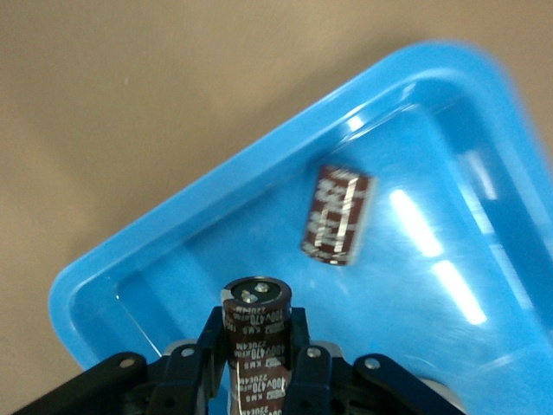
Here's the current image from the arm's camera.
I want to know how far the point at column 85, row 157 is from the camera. 198 millimetres
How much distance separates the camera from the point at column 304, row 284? 198 millimetres
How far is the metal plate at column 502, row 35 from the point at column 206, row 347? not in frame
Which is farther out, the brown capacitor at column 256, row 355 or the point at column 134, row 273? the point at column 134, row 273
